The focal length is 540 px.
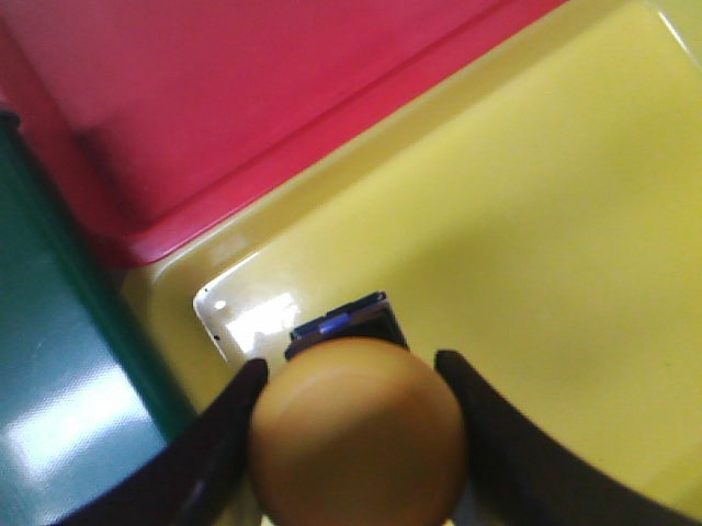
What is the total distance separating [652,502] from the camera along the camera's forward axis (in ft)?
0.209

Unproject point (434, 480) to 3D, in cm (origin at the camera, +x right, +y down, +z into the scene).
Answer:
(1.2, 3.5, 8.3)

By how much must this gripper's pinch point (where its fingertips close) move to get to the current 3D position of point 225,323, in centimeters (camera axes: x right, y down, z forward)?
(-5.9, 0.1, 12.7)

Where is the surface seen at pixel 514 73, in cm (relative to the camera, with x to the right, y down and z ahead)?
(7.8, -8.7, 26.5)

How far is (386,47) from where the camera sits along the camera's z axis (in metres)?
0.262

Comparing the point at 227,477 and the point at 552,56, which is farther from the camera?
the point at 552,56

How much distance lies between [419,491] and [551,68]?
0.785 feet

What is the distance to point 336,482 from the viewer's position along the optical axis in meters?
0.083

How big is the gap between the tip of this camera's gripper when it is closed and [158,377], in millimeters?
101

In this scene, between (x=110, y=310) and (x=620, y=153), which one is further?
(x=620, y=153)

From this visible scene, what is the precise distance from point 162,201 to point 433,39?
150 mm

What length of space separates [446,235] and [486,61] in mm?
87

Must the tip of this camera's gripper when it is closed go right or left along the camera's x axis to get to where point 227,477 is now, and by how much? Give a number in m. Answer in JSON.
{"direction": "left", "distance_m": 0.018}

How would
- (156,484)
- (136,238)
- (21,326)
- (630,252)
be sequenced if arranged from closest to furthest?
(156,484), (21,326), (136,238), (630,252)

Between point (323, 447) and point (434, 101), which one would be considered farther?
point (434, 101)

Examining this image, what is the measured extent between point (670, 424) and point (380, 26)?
0.238 m

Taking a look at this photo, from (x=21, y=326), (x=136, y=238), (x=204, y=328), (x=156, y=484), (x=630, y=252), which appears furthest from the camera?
(x=630, y=252)

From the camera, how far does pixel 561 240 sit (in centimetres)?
26.2

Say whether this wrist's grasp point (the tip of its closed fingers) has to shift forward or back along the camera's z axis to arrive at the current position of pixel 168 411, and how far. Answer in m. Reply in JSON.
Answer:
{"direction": "forward", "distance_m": 0.066}

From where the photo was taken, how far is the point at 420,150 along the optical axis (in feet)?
0.854

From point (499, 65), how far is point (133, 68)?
17.4 cm

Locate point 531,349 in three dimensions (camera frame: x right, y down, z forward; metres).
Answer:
(0.084, 0.047, 0.258)

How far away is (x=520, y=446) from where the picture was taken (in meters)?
0.078

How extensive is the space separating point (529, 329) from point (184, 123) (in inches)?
7.43

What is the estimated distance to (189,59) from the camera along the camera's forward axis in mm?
252

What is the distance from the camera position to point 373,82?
257 mm

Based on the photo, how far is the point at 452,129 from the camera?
262mm
